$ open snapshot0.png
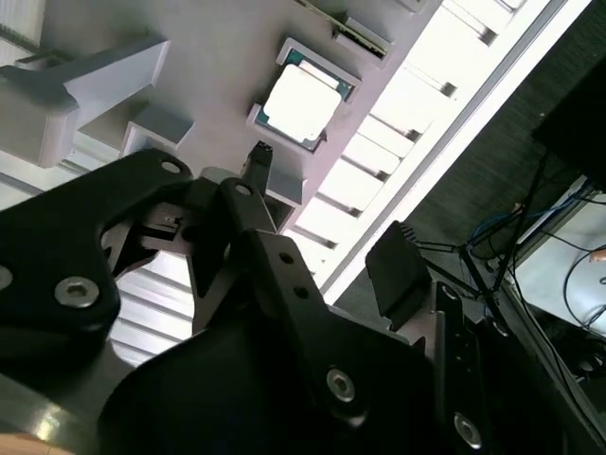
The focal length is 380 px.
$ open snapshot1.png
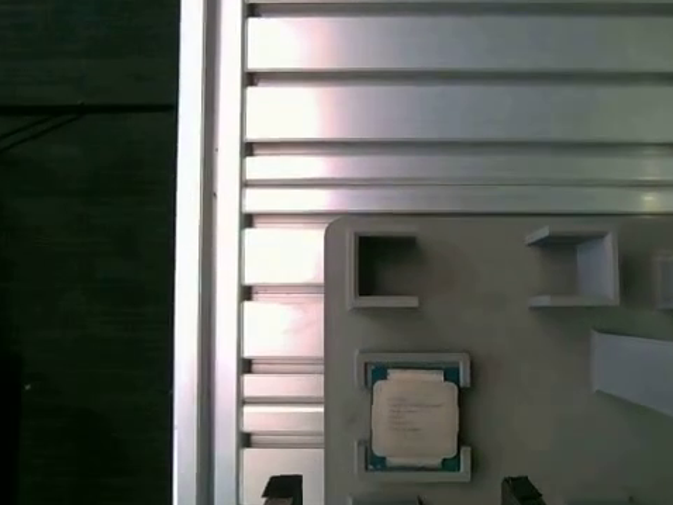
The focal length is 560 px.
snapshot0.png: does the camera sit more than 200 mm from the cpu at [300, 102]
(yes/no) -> Yes
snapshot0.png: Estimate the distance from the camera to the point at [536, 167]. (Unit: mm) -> Approx. 1196 mm
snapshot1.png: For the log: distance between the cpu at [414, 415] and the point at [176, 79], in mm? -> Approx. 1112 mm
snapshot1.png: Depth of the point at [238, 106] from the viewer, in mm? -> Approx. 318 mm
